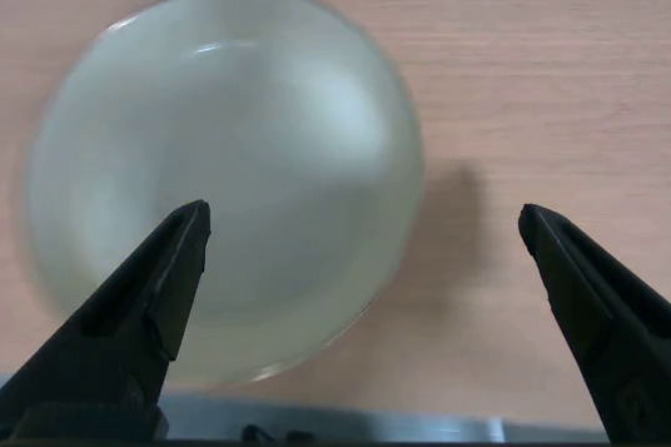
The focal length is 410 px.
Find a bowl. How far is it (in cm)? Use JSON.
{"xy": [232, 104], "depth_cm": 18.6}
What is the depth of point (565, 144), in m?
0.182
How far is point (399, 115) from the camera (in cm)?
16.9
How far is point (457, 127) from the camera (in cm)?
18.9
